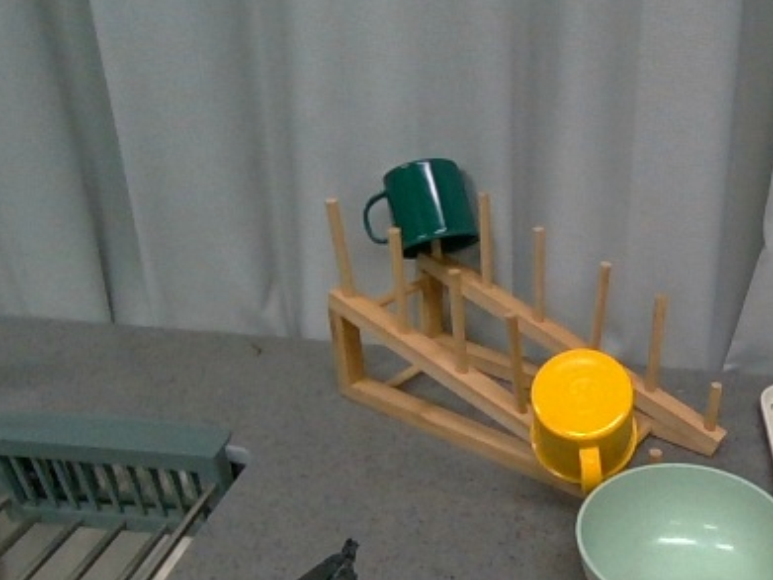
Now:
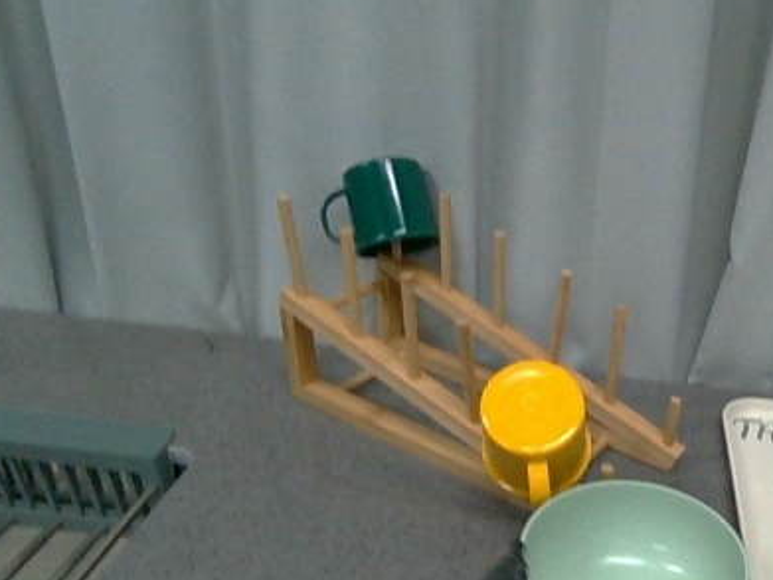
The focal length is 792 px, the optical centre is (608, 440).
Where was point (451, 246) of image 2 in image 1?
[490, 243]
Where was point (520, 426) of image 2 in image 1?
[572, 413]
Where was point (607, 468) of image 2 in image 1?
[655, 452]
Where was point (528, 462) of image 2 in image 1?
[580, 447]
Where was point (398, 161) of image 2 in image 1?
[436, 162]
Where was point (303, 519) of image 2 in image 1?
[361, 511]
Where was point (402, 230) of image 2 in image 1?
[442, 230]
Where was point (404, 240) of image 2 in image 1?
[444, 239]
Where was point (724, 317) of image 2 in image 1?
[759, 304]
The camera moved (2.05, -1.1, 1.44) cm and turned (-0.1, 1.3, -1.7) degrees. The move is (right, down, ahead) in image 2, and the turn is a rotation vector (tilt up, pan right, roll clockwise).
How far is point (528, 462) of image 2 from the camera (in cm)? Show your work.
In image 1: (580, 447)
Lens distortion: small
Without the rotation = (580, 447) rotated by (0.1, -1.3, 1.7) degrees = (562, 445)
Disparity in x = 562 − 528 = 34 px
Pixels from centre = 562 − 608 = -46 px
Depth = (focal length × move right − pixels from centre × move ahead) ÷ disparity = (792 × 2.05 − (-46) × 1.44) ÷ 34 = (1623.6 − (-66.24)) ÷ 34 = 1689.84 ÷ 34 = 49.7 cm
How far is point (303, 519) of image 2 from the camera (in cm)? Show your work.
In image 1: (361, 511)
Lens distortion: small
Without the rotation = (361, 511) rotated by (0.1, -1.3, 1.7) degrees = (339, 502)
Disparity in x = 339 − 303 = 36 px
Pixels from centre = 339 − 608 = -269 px
Depth = (focal length × move right − pixels from centre × move ahead) ÷ disparity = (792 × 2.05 − (-269) × 1.44) ÷ 36 = (1623.6 − (-387.36)) ÷ 36 = 2010.96 ÷ 36 = 55.9 cm
